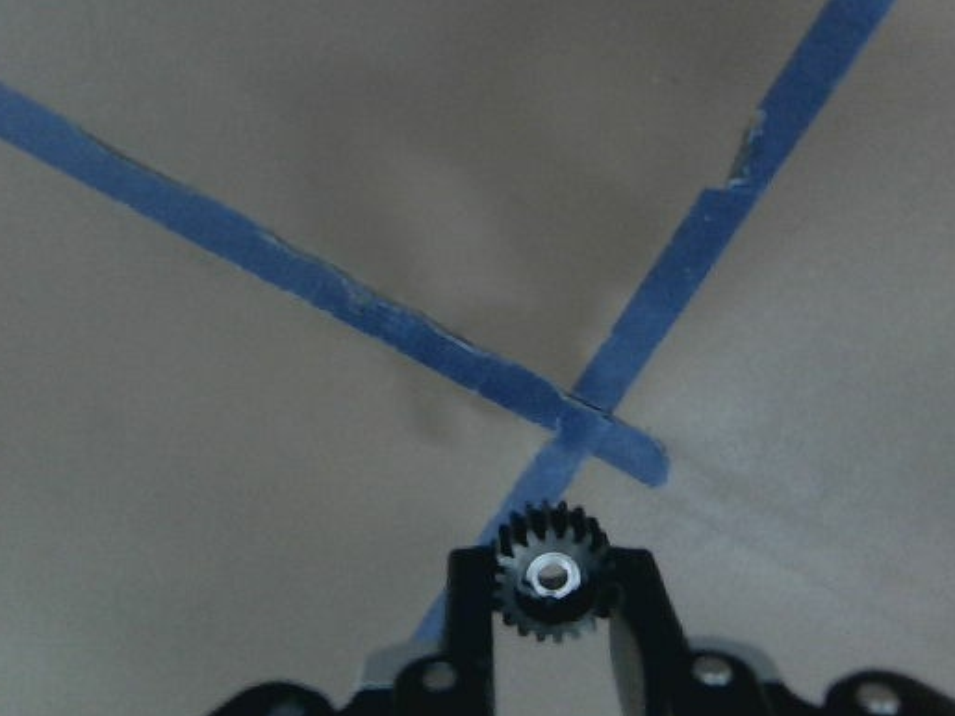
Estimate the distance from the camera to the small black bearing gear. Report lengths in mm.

145 mm

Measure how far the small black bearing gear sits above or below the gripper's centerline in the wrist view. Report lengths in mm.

up 16 mm

